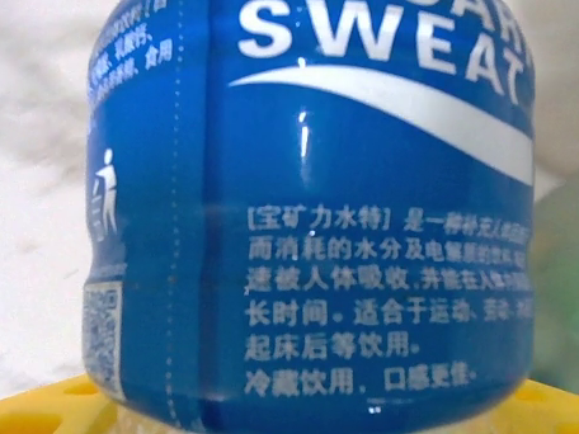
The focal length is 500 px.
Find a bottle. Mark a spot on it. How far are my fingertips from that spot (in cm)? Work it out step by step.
Where the fingertips would meet: pixel (305, 393), depth: about 9.5 cm
Bottle: pixel (309, 326), depth: about 5.7 cm
Ahead = object depth - fingertip depth = 5.7 - 9.5 = -3.8 cm
Right of the fingertips: about 0.0 cm
Down from the fingertips: about -2.0 cm
Total distance = sqrt(ahead^2 + right^2 + down^2) = sqrt((-3.8)^2 + 0.0^2 + (-2.0)^2) = 4.3 cm
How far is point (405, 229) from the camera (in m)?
0.06
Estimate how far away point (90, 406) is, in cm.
7.5
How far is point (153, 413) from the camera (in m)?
0.06
